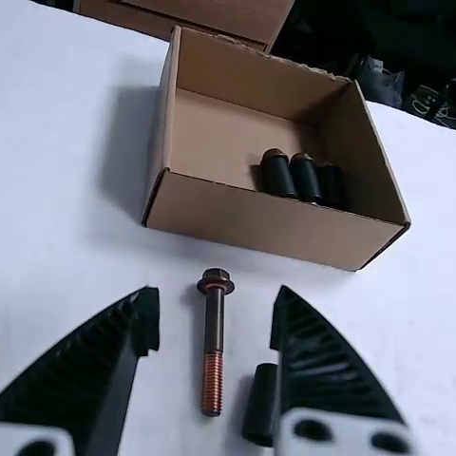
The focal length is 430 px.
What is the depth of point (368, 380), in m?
0.088
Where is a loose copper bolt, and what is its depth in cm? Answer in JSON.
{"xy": [213, 347], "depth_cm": 22.0}
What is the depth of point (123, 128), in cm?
31.4
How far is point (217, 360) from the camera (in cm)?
21.7
